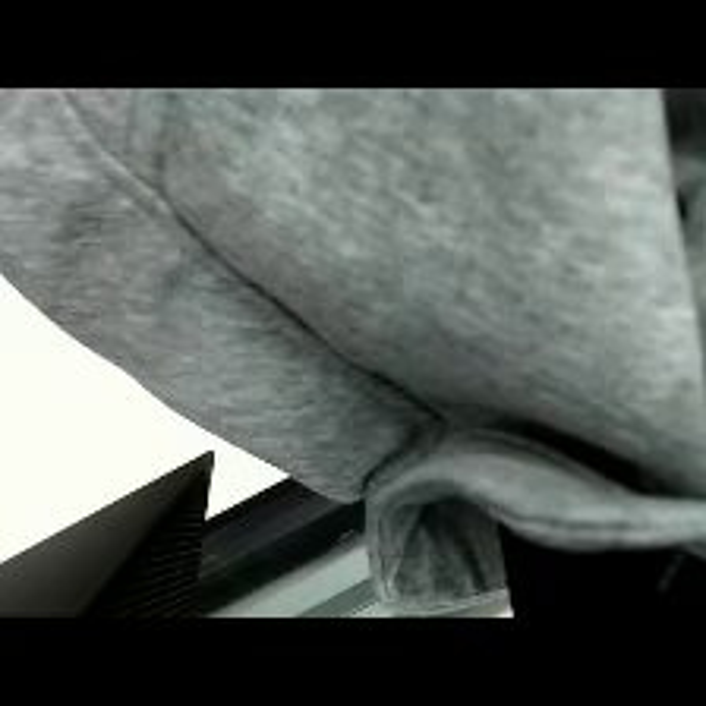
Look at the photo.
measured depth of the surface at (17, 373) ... 8 inches
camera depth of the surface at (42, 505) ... 8 inches
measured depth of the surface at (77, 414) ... 8 inches
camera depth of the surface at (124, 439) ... 8 inches
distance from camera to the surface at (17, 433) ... 8 inches
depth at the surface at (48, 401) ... 8 inches
